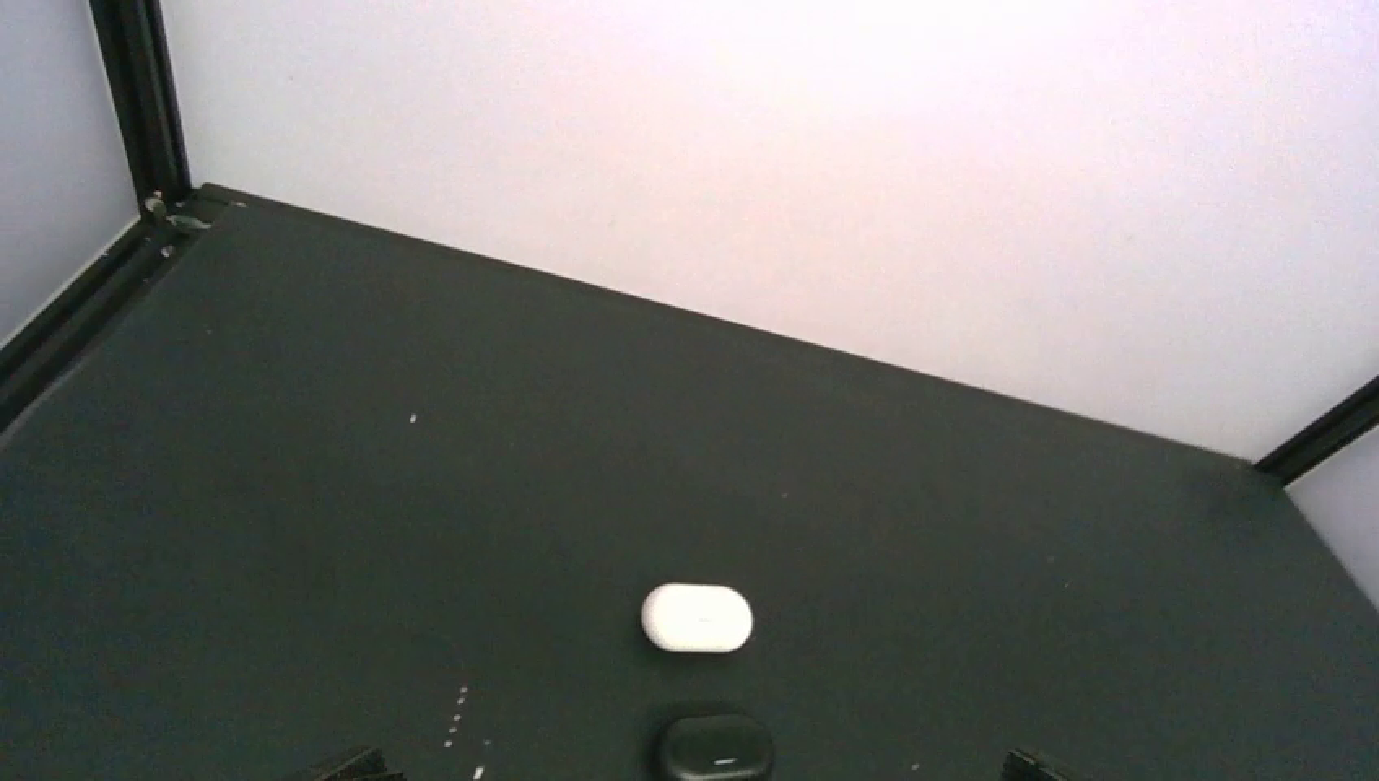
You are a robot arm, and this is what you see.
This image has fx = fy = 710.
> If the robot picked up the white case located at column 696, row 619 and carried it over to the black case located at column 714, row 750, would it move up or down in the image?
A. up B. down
B.
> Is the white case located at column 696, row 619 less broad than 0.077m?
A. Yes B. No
A.
